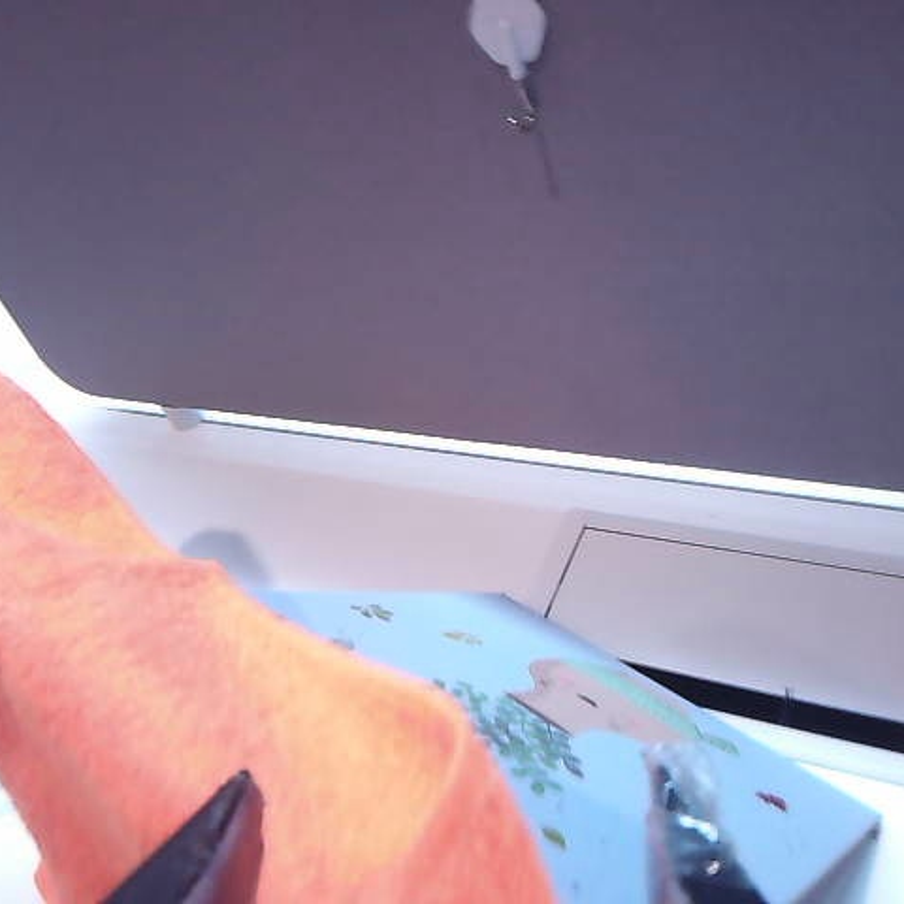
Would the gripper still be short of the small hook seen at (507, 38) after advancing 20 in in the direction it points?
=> no
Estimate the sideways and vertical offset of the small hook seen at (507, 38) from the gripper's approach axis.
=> 0.4 in to the left, 1.7 in up
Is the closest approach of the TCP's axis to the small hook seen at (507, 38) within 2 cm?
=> no
